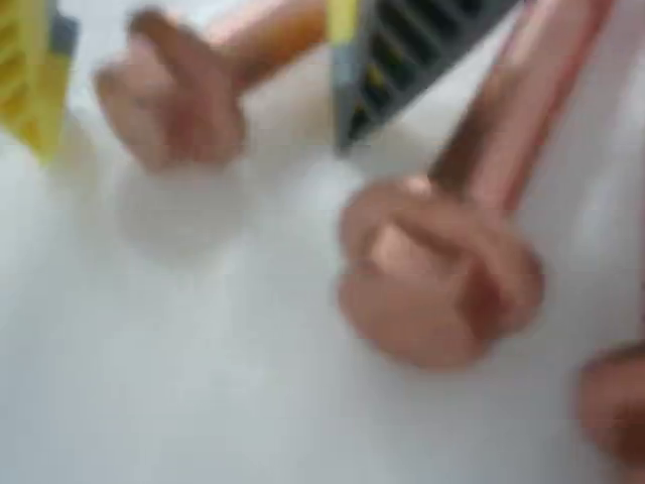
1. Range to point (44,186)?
107 mm
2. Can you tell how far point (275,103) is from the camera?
110 mm
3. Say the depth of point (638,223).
116 mm
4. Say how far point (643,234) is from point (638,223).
3 mm
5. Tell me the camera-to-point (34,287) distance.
109 mm
